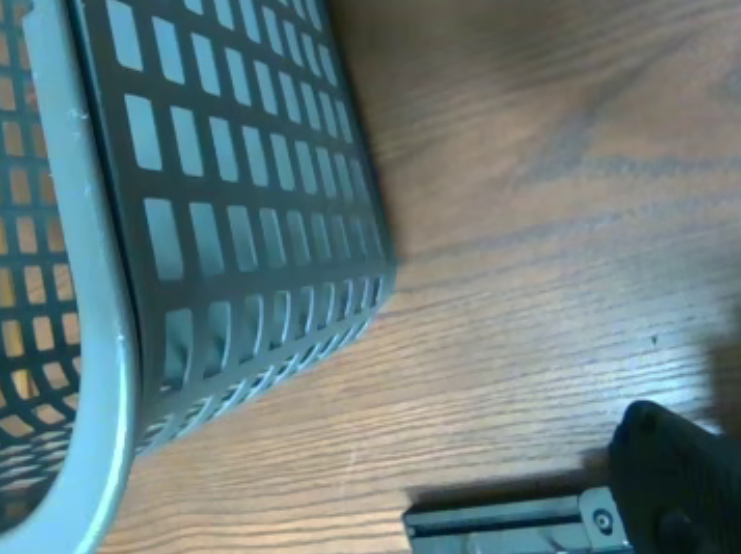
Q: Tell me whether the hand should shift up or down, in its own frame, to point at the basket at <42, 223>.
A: Down
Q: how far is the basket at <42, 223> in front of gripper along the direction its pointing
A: Approximately 0.31 m
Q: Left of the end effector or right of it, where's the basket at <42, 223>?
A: Left
